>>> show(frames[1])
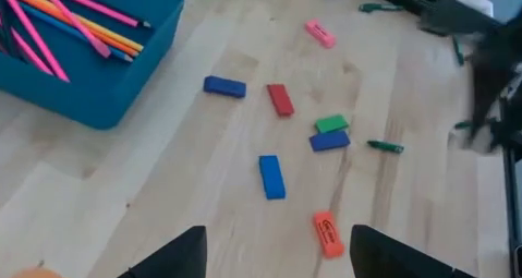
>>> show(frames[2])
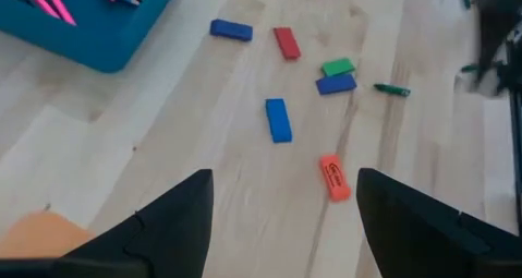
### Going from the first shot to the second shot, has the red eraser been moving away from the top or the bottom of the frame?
The bottom.

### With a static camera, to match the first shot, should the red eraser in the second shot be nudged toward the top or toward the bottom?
Toward the bottom.

